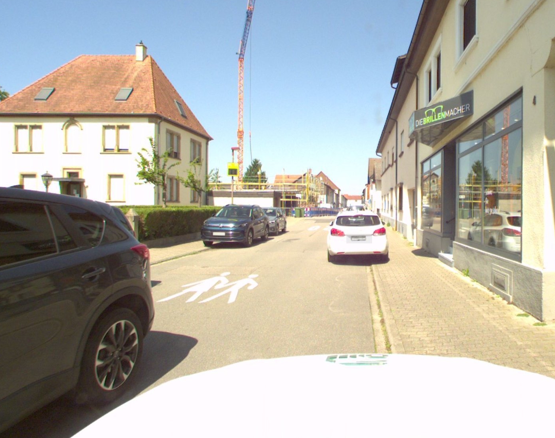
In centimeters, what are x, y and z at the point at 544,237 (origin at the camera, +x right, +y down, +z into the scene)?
(348, 25, 444)

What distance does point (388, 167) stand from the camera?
2976 cm

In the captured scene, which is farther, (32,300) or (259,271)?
(259,271)

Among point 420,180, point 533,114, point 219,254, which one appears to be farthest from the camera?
point 420,180

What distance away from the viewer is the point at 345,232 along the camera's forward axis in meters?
10.5

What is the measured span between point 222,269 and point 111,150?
23.2 meters

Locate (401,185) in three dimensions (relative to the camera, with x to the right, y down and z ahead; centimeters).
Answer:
(672, -175, 1962)

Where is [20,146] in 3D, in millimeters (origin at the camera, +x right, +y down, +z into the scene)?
(-17676, -5129, 31489)

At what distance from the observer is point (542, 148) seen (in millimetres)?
4411

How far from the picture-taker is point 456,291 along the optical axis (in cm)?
636

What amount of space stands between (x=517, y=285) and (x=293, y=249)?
9.64 meters

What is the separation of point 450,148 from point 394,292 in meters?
5.54

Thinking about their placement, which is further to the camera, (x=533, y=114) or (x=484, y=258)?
(x=484, y=258)

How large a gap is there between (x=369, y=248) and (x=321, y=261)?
1567mm

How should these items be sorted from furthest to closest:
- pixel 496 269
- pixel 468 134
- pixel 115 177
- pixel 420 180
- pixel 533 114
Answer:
pixel 115 177
pixel 420 180
pixel 468 134
pixel 496 269
pixel 533 114

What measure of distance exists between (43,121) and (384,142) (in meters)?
25.5

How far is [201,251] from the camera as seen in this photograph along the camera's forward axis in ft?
47.3

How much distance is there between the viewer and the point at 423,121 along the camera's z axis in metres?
8.89

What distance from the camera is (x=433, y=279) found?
7.52 metres

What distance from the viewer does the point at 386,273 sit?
28.9ft

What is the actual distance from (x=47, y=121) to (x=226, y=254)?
2371 cm

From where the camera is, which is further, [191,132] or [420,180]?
[191,132]

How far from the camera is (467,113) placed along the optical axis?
7.60 meters
